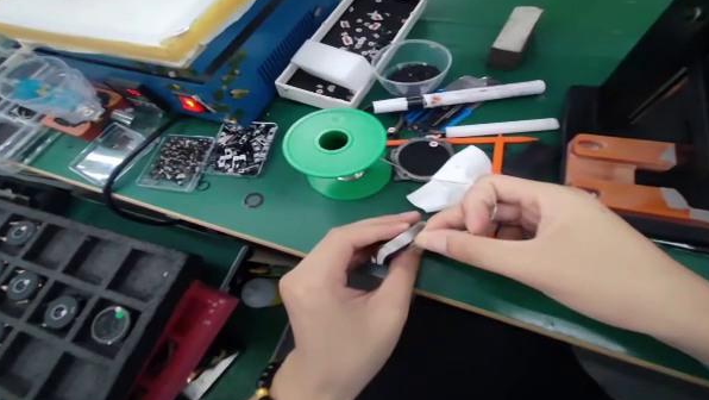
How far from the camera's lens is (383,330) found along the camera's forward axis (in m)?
0.236

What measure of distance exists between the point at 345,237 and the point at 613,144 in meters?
0.204

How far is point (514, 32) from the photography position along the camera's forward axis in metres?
0.302

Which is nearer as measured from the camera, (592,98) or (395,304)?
(395,304)

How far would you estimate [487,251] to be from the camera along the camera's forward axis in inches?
7.93

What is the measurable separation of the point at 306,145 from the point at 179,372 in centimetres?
43.9

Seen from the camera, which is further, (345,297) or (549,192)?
(345,297)

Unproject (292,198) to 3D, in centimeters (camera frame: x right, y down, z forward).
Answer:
(-5.3, -0.3, 31.6)

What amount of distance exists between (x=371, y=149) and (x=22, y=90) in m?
0.366

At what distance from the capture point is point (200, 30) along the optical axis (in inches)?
8.80

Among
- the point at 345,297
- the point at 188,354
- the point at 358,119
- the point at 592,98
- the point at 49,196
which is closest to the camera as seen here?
the point at 345,297

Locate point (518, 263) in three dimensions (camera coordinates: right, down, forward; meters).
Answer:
(0.079, 0.039, 0.194)

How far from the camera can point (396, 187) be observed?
0.307 metres

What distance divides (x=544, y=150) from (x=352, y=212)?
161 mm

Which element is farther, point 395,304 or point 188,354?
point 188,354

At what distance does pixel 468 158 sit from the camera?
280 millimetres

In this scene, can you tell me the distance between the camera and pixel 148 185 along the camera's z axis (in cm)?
34.1

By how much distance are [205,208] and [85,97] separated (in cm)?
19.9

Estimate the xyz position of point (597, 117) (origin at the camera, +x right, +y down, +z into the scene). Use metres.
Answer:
(0.185, -0.084, 0.283)

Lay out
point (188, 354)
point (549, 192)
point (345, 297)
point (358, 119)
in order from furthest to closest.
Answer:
point (188, 354)
point (358, 119)
point (345, 297)
point (549, 192)

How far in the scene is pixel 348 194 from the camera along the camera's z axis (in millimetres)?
309

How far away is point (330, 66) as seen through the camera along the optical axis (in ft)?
0.977

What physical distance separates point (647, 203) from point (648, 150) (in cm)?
5.4
